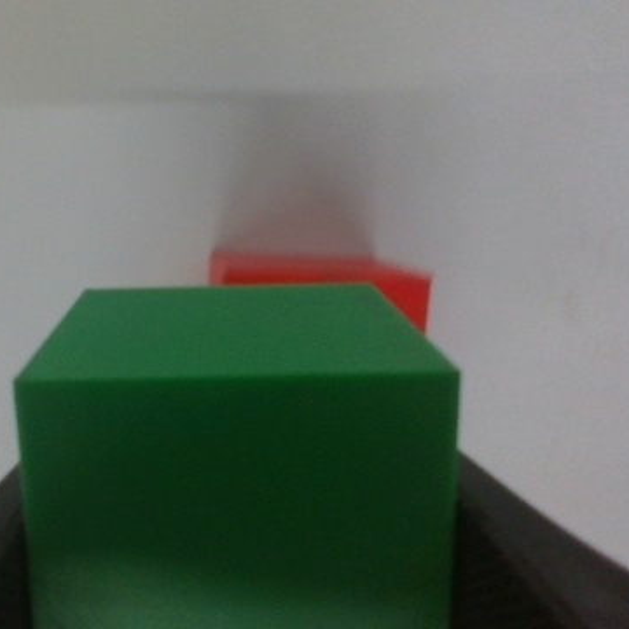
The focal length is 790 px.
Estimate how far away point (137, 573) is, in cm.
10.1
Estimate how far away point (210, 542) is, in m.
0.101
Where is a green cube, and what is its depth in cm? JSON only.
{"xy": [238, 411], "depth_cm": 9.8}
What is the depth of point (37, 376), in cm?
10.0
